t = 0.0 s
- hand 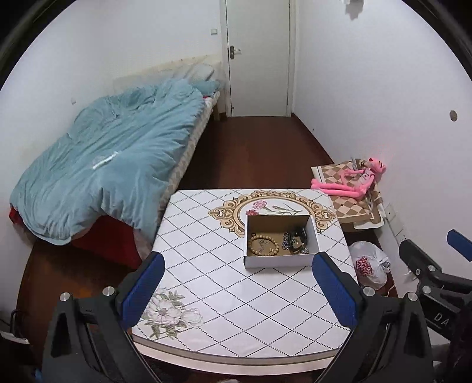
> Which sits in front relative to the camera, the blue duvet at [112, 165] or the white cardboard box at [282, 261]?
The nearer one is the white cardboard box.
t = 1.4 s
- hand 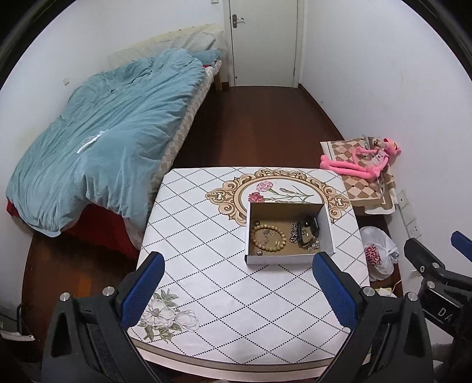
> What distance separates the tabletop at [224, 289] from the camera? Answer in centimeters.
Somewhere near 34.6 centimeters.
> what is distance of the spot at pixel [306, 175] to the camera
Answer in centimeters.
51.5 centimeters or so.
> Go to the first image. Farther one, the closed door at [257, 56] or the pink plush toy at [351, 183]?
Looks like the closed door.
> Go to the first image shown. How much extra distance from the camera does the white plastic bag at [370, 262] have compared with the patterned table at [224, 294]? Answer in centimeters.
25.9 centimeters farther.
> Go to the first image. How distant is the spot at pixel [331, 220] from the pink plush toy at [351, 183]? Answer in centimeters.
Around 62.6 centimeters, point to point.
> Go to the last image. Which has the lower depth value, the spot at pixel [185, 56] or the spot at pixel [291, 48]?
Going with the spot at pixel [185, 56].
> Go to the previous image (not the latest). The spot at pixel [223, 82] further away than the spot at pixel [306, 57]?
Yep.
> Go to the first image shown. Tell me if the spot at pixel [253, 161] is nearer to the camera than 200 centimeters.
Yep.
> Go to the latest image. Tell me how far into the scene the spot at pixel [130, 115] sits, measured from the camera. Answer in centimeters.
Maybe 58.8 centimeters.
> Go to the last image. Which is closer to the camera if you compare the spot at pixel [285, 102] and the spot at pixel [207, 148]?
the spot at pixel [207, 148]
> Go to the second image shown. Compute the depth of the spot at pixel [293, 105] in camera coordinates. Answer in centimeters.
167.9 centimeters or so.
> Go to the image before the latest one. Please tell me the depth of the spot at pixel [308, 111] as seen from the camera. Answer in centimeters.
Maybe 175.1 centimeters.
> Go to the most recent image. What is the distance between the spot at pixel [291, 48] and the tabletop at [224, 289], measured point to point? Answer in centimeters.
Best guess: 243.4 centimeters.
